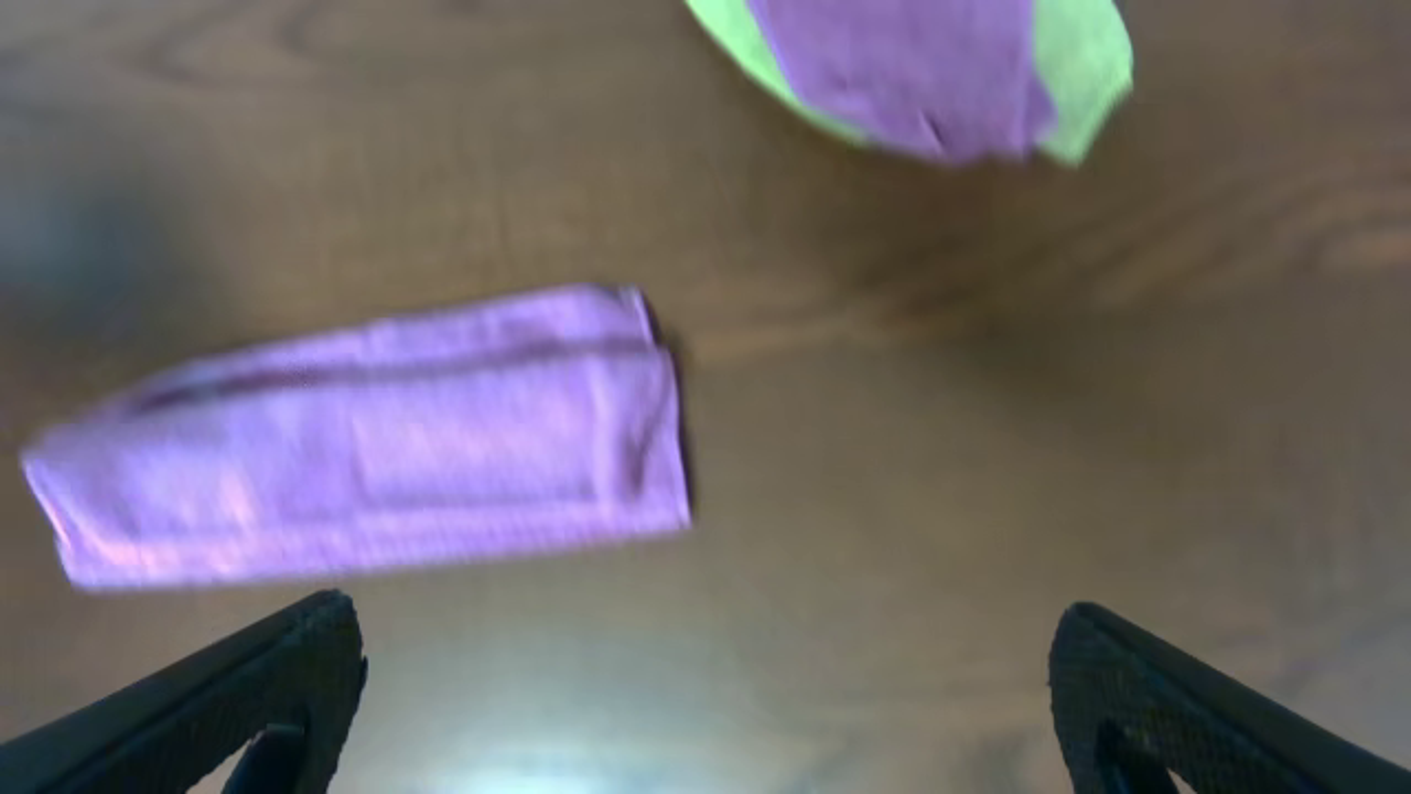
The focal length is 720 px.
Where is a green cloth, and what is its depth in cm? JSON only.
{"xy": [1081, 31], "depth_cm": 33.6}
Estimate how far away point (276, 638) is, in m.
0.078
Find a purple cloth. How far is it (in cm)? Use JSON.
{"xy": [448, 437], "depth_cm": 33.7}
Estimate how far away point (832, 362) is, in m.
0.346
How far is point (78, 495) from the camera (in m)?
0.338
